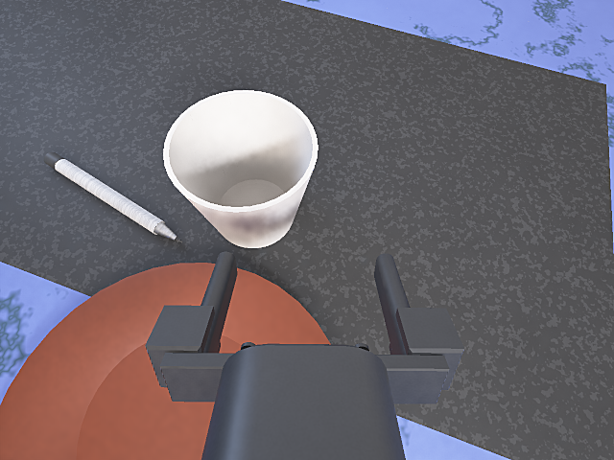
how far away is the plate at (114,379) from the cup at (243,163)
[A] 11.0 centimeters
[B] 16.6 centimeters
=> B
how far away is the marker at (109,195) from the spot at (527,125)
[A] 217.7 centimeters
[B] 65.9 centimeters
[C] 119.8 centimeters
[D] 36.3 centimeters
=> D
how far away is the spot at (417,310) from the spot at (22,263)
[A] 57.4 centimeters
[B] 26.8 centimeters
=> B
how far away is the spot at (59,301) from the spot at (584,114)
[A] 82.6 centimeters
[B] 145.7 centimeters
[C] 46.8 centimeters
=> C
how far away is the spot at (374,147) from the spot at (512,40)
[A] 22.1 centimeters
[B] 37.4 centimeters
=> A
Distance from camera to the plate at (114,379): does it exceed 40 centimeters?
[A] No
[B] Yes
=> A
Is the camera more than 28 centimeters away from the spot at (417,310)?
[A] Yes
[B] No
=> B
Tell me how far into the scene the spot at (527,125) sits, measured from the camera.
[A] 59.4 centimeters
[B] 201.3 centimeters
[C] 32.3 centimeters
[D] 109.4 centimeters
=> C
